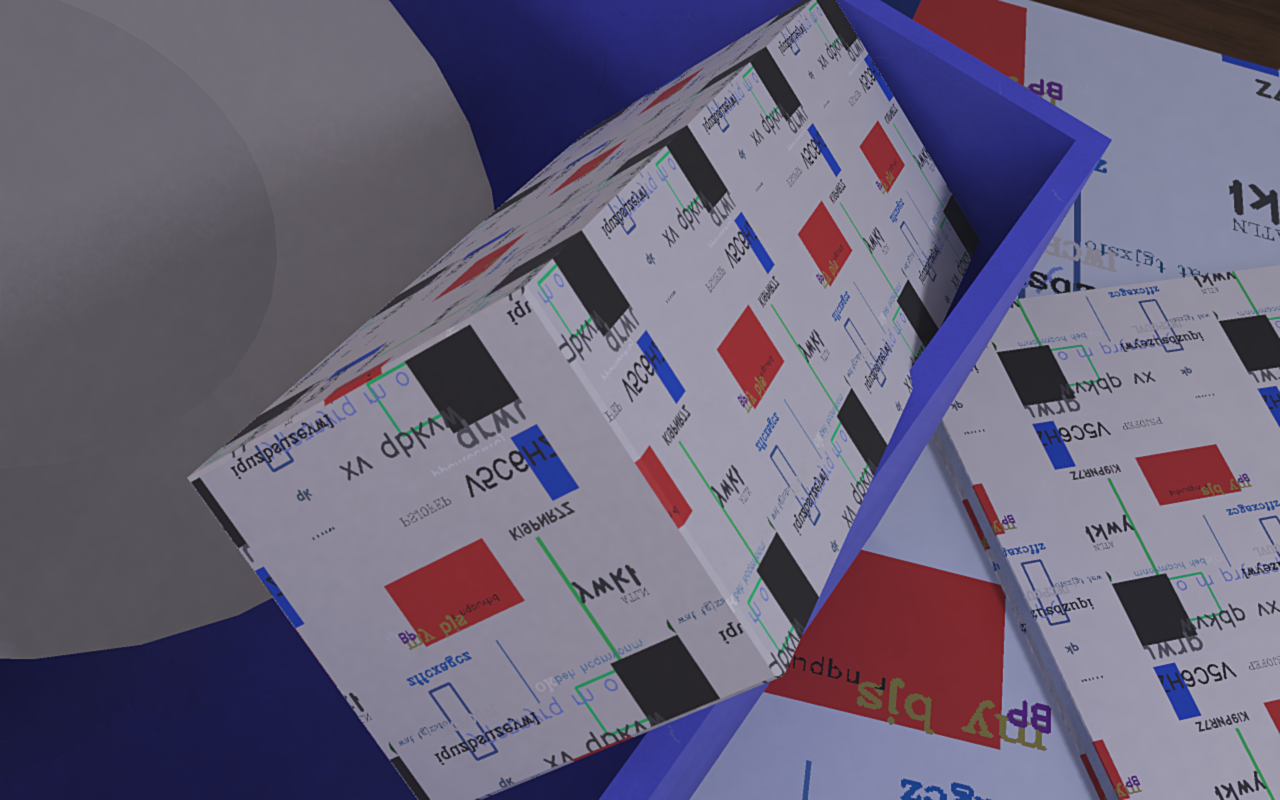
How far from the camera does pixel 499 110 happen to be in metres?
0.530

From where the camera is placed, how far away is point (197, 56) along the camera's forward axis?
444 millimetres

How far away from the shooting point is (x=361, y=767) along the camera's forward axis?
48.6 centimetres

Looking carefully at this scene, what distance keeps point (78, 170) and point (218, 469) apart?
142 millimetres

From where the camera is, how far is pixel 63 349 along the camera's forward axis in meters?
0.392

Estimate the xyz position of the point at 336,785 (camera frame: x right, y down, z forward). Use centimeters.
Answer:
(-7.6, 9.7, 48.2)

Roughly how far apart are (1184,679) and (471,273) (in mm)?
305

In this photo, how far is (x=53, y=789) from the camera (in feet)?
1.525

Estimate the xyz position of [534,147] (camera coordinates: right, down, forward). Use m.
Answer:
(-0.029, -0.070, 0.532)

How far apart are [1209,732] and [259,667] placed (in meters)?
0.264

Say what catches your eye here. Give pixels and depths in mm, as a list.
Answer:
- box (611, 420): 276 mm

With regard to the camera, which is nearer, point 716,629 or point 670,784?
point 716,629

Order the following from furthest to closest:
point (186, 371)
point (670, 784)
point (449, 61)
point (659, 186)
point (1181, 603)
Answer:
point (1181, 603) > point (449, 61) > point (186, 371) > point (670, 784) > point (659, 186)

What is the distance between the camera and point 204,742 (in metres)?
0.480

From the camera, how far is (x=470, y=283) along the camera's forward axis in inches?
12.47

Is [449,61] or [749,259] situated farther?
[449,61]

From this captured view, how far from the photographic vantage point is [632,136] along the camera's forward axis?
0.386 m

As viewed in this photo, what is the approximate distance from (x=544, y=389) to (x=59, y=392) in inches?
5.93
